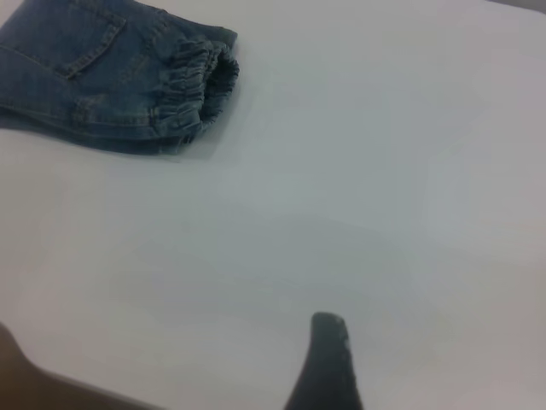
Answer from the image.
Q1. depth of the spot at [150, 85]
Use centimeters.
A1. 54.5 centimeters

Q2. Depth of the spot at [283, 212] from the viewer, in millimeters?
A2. 483 millimeters

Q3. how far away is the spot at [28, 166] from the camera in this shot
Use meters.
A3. 0.500 meters

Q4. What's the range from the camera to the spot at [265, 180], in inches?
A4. 19.8 inches

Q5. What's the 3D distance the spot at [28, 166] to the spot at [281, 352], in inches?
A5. 11.7 inches

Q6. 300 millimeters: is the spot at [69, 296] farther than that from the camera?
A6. yes

